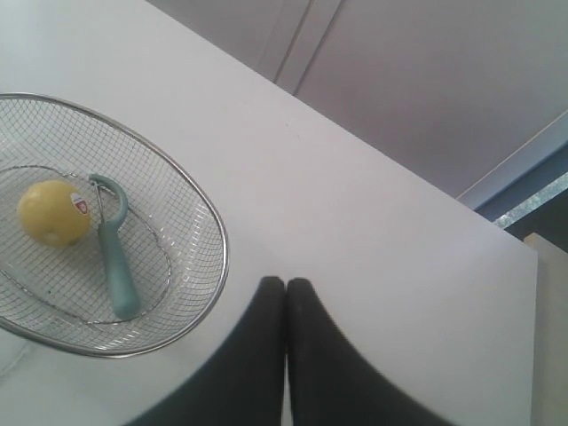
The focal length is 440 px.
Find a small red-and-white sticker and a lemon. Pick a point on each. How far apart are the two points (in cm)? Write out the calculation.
Small red-and-white sticker: at (80, 203), depth ≈ 42.2 cm
Lemon: at (54, 215), depth ≈ 40.2 cm
Difference in the image plane ≈ 1.7 cm
Depth difference = 42.2 - 40.2 = 2.0 cm
Straight-line distance = sqrt(difference in the image plane^2 + depth difference^2) = sqrt(1.7^2 + 2.0^2) = 2.6 cm
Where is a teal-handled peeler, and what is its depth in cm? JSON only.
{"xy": [125, 297], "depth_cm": 42.0}
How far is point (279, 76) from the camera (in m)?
1.21
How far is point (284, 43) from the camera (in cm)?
113.1
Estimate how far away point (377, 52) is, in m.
1.05
